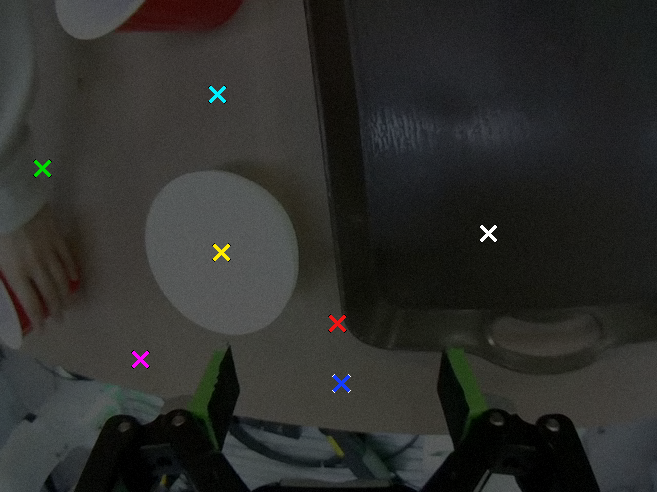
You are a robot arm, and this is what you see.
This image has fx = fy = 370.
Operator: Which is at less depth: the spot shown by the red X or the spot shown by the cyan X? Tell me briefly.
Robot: Looks like the spot shown by the cyan X.
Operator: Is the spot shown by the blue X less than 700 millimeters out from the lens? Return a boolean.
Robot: true
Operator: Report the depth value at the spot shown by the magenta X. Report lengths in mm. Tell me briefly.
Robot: Around 368 millimeters.
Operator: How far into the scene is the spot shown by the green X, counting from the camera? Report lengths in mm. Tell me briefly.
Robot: 318 millimeters from the camera.
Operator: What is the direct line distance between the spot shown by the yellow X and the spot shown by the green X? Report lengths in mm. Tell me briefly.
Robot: Roughly 281 millimeters in a straight line.
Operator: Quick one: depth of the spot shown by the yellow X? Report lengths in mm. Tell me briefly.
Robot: Looks like 230 millimeters.
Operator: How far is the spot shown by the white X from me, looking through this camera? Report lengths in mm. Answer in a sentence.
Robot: It's about 223 millimeters away.
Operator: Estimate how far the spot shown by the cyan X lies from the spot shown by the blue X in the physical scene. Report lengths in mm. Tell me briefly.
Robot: 246 millimeters
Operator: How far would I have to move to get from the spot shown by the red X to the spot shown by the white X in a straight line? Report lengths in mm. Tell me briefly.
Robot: 128 millimeters or so.
